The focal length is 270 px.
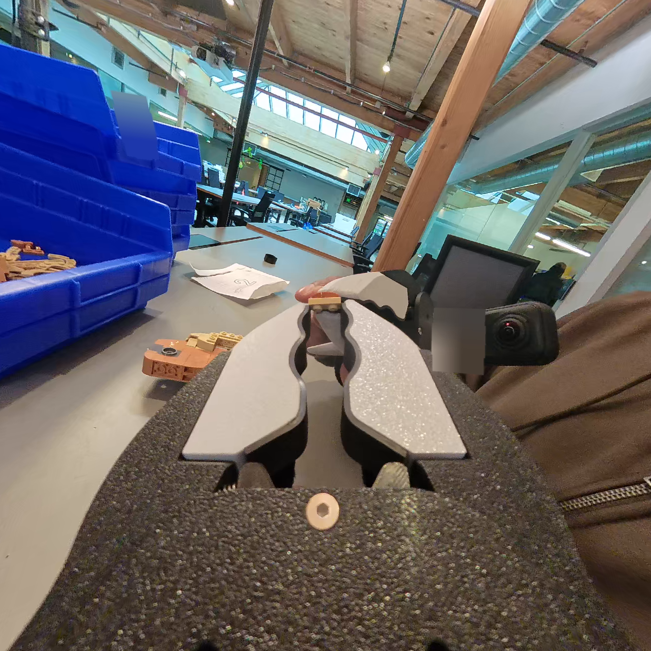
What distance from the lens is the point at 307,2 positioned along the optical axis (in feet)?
11.885

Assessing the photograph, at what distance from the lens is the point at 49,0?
4745mm

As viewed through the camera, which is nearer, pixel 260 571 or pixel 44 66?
pixel 260 571

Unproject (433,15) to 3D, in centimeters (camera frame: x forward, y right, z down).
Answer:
(317.0, 125.7, -360.3)

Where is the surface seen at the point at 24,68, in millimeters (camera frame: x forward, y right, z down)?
(278, -307, -262)

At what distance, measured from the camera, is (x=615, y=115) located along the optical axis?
2057 mm

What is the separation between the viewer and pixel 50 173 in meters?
0.300

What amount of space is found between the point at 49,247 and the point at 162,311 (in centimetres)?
13.9

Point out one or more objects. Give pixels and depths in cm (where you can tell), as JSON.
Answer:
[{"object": "blue plastic bin", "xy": [88, 281], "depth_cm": 21.7}, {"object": "grey table", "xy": [105, 405], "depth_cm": 20.8}, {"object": "curled white paper sheet", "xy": [243, 281]}, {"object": "small black cap", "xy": [270, 259], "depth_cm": 112.0}]

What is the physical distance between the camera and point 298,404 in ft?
0.248

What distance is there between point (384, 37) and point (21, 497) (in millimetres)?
5561

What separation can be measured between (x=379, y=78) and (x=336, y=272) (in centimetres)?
528.7

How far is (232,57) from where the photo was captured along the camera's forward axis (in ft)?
15.285

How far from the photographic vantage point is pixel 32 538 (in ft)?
0.430

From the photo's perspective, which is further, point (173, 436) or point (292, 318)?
point (292, 318)

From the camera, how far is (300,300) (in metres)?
0.190

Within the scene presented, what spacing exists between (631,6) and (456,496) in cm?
416.8

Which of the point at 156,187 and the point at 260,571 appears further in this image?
the point at 156,187
